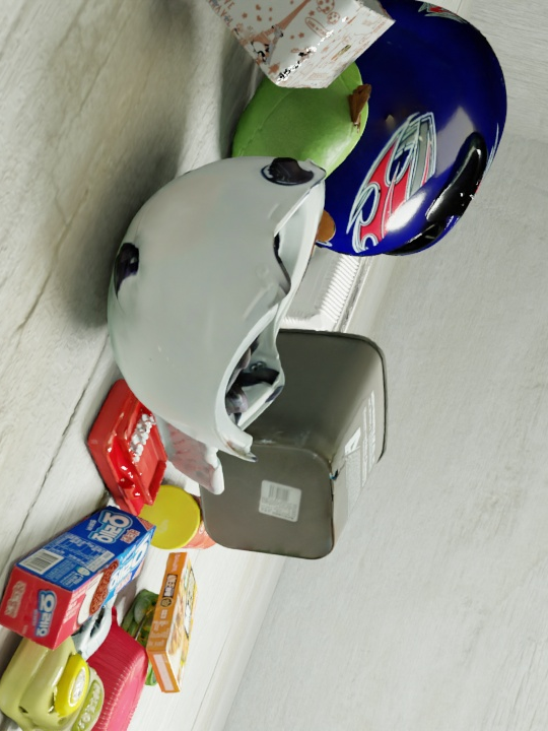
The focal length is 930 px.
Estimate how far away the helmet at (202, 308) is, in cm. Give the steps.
Edges: (267, 156), (204, 445)
True span across the view ~ 23.8 cm
Span in pixels = sqrt((267 - 204)**2 + (445 - 156)**2) = 296 px
Depth = focal length * true span / span in pixels = 930 * 23.8 / 296 = 74.8 cm
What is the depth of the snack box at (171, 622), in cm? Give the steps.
Edges: (185, 552), (162, 691)
True span across the view ~ 16.6 cm
Span in pixels = sqrt((185 - 162)**2 + (691 - 552)**2) = 141 px
Depth = focal length * true span / span in pixels = 930 * 16.6 / 141 = 109.5 cm
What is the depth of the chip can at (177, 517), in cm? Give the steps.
Edges: (139, 515), (215, 543)
True span across the view ~ 9.9 cm
Span in pixels = sqrt((215 - 139)**2 + (543 - 515)**2) = 81 px
Depth = focal length * true span / span in pixels = 930 * 9.9 / 81 = 113.7 cm
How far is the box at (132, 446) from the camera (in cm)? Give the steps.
Edges: (124, 380), (124, 510)
True span across the view ~ 12.4 cm
Span in pixels = 510 - 380 = 130 px
Depth = focal length * true span / span in pixels = 930 * 12.4 / 130 = 88.7 cm
